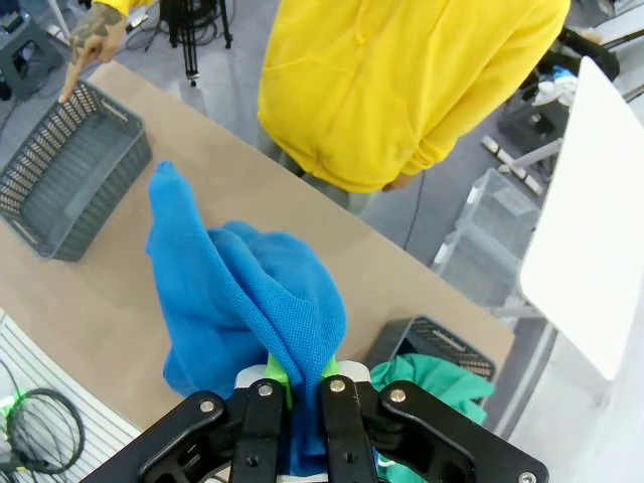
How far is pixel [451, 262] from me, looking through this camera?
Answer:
Pixel [451, 262] sits about 177.1 cm away.
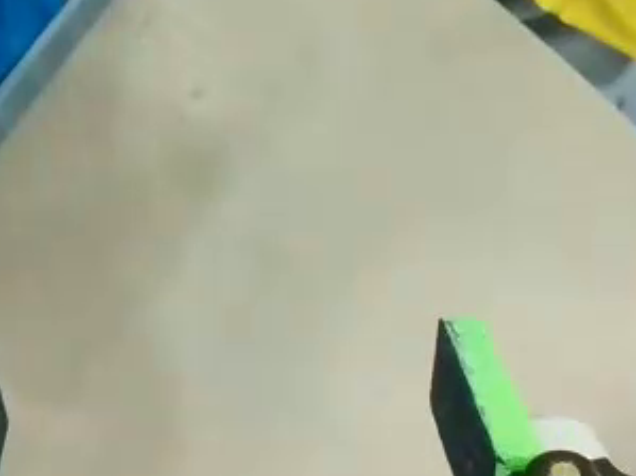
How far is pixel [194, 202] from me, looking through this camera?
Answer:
Pixel [194, 202] sits about 50.4 cm away.
